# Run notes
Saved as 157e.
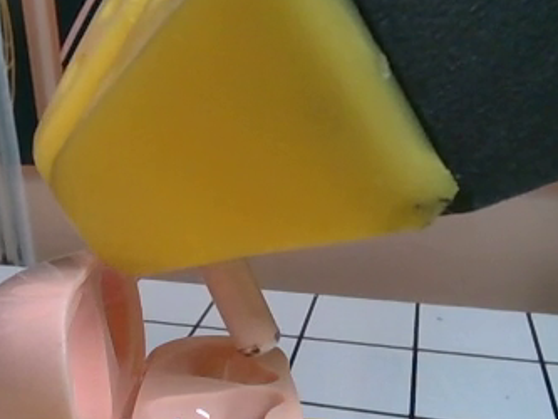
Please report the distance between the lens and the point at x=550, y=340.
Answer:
599 mm
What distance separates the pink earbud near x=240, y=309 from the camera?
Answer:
84 mm
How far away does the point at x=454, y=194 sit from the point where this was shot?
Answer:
65 mm
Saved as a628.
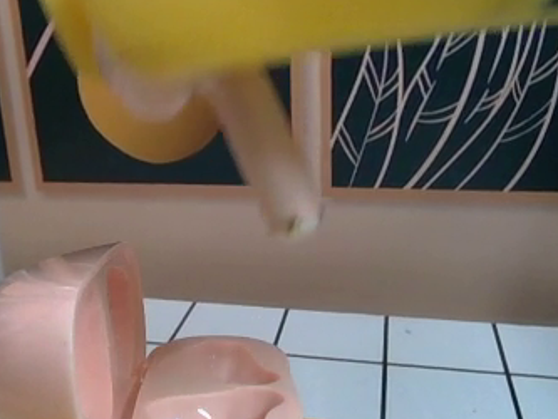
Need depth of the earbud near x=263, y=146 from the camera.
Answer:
67 mm
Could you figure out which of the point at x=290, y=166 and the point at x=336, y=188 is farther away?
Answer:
the point at x=336, y=188
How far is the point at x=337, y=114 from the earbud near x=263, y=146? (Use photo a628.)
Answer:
646 mm
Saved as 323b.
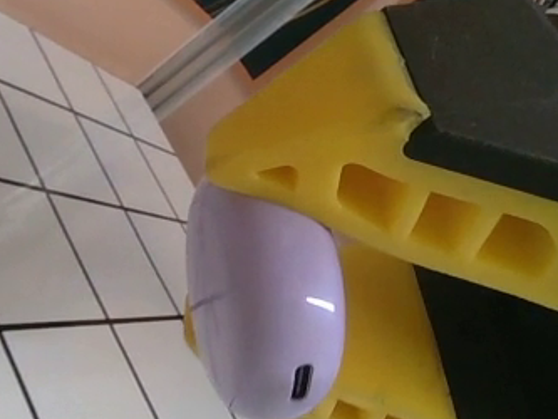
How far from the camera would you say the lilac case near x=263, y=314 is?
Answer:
107 mm
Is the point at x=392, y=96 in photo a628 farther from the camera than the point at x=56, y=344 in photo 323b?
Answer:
yes
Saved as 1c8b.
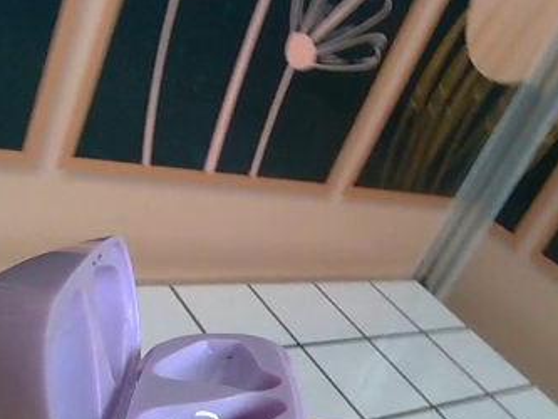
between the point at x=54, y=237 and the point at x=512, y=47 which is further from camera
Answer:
the point at x=512, y=47
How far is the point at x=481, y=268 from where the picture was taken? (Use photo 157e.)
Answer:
724 mm
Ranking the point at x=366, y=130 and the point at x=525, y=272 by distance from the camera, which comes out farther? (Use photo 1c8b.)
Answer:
the point at x=525, y=272
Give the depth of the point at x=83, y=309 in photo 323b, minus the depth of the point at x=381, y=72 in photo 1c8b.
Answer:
-323 mm
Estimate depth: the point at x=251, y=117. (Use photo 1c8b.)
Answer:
639 mm
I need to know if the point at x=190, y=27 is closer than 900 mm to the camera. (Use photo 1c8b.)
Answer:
yes
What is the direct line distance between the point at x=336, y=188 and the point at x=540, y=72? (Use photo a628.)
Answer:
226 mm
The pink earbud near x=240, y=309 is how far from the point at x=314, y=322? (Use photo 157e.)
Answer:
559 mm
